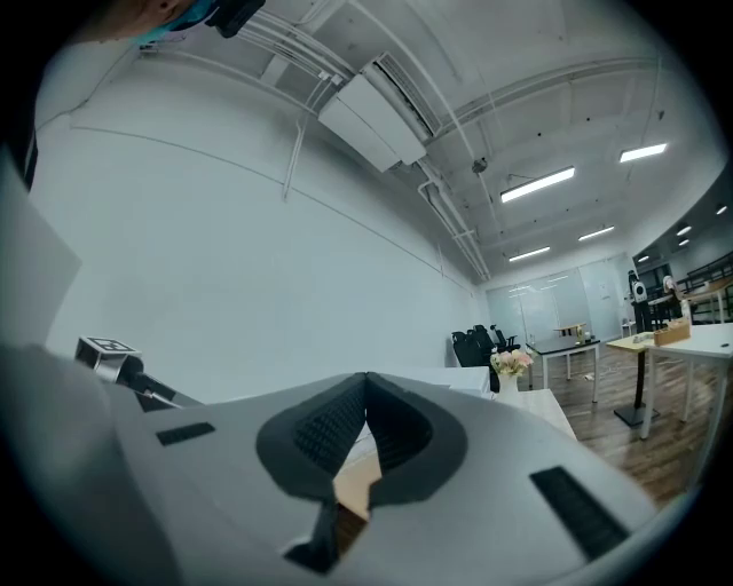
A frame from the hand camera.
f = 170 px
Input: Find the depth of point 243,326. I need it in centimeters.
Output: about 66.1 cm
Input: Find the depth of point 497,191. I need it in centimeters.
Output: about 266.7 cm
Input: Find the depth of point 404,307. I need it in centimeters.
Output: about 165.9 cm
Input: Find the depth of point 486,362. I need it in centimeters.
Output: about 253.3 cm
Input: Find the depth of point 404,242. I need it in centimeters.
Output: about 199.9 cm
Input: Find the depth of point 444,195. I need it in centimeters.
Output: about 186.5 cm
